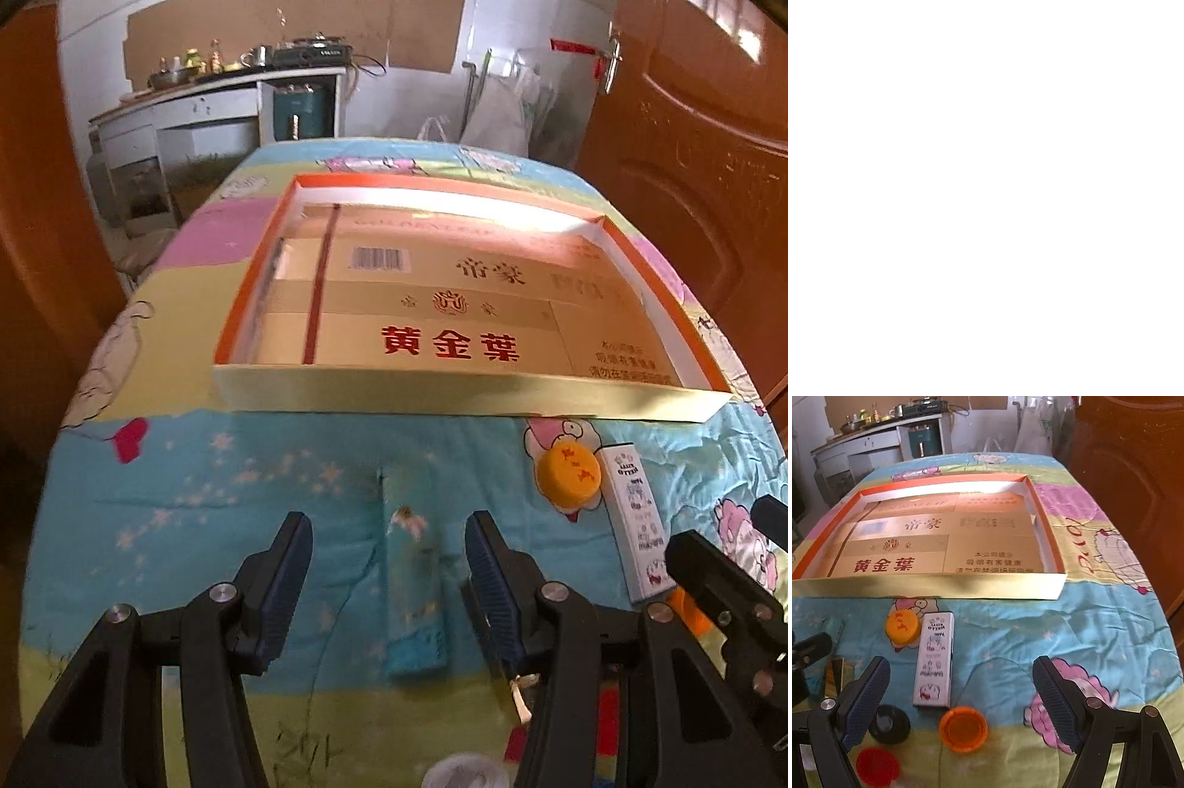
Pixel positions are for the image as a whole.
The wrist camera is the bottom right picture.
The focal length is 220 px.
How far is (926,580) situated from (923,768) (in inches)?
5.79

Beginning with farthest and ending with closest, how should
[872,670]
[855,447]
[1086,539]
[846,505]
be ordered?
[855,447] → [846,505] → [1086,539] → [872,670]

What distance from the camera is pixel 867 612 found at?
0.607 feet

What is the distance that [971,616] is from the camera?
0.599ft

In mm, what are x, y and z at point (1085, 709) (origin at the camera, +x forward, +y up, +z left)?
(69, -45, -39)

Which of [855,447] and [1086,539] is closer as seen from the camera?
[1086,539]

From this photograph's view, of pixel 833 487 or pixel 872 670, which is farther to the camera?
pixel 833 487

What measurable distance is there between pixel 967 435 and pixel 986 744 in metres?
2.12

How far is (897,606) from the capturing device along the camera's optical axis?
7.45 inches

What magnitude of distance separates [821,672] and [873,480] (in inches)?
19.63

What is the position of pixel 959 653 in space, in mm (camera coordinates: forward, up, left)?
(161, -47, 22)

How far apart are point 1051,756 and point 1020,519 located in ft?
0.85

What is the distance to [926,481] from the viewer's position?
319 millimetres

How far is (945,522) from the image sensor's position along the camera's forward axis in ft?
0.86

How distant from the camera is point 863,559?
9.02 inches

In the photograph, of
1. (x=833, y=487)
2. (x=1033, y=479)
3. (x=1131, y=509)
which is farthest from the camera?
(x=833, y=487)

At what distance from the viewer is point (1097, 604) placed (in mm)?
191

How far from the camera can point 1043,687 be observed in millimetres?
99

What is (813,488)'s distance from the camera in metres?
1.77

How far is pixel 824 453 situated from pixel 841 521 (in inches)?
71.59

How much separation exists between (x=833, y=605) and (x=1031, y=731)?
0.23 m

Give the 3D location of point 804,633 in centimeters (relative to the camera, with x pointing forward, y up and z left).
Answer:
(16.5, -4.3, 19.3)
